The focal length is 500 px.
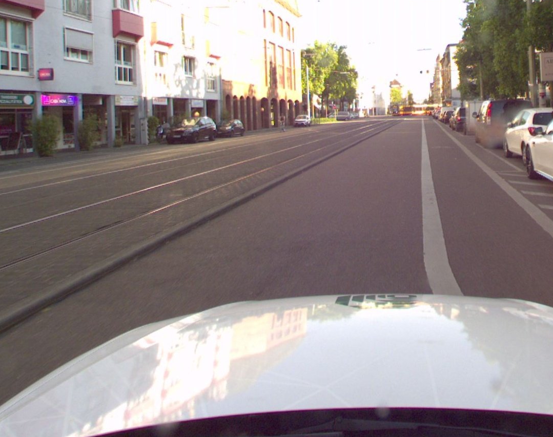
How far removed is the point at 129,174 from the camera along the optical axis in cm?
1416

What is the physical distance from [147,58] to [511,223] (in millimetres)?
31516

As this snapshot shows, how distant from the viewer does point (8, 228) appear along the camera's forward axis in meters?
7.90

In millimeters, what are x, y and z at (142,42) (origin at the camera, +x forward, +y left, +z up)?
(32780, 8542, 11291)

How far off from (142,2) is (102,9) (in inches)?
172

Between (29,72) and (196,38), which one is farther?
(196,38)

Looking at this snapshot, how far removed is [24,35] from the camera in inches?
956

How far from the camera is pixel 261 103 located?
5463cm

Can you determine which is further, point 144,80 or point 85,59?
point 144,80

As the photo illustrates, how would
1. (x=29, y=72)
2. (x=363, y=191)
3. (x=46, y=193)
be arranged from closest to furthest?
(x=363, y=191) → (x=46, y=193) → (x=29, y=72)

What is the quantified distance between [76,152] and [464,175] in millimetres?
22496

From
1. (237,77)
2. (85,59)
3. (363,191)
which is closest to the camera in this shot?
(363,191)

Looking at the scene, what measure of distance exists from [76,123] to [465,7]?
3781 cm

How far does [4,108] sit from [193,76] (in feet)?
60.0

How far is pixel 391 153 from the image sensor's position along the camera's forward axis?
661 inches

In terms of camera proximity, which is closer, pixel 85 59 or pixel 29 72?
pixel 29 72

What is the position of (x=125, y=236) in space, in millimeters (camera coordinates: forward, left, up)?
(6657, 1749, -156)

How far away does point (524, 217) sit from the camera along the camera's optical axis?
6464 mm

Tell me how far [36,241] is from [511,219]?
6.05 metres

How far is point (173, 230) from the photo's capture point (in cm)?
678

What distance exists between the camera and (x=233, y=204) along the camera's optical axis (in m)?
8.42

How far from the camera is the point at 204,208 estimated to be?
26.9 feet

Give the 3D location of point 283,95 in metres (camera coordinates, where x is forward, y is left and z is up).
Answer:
(63.62, -1.00, 15.59)
